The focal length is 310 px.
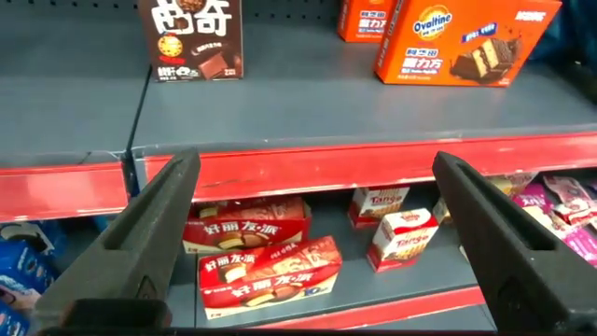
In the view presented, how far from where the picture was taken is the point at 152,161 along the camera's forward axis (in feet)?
0.78

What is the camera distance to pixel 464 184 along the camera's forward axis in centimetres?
10.1

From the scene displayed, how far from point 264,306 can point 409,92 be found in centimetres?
42.3

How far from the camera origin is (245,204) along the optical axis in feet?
1.85

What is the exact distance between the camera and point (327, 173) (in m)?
0.27

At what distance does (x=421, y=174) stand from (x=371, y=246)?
1.133 ft

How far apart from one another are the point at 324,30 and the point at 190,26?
0.24 m

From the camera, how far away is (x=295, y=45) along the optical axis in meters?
0.41

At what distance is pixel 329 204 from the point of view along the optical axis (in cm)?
70.9

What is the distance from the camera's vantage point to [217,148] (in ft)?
0.82

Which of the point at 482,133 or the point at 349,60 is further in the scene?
the point at 349,60

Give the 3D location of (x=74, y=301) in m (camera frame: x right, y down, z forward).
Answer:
(-0.046, 0.027, 0.061)

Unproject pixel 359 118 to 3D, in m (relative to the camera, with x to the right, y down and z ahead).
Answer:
(0.058, -0.047, 0.292)

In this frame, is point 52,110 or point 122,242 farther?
point 52,110

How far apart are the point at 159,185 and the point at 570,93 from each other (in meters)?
0.48

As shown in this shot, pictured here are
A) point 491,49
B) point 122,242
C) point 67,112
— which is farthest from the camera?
point 491,49

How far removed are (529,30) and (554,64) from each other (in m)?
0.17

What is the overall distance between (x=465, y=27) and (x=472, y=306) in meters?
0.62

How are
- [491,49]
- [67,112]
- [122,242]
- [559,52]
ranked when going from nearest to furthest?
[122,242] < [67,112] < [491,49] < [559,52]

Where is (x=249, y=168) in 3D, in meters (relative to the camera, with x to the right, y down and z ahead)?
(-0.041, 0.001, 0.256)

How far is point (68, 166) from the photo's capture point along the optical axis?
22.6 cm

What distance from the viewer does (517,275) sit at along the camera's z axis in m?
0.08

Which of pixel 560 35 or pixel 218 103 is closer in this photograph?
pixel 218 103
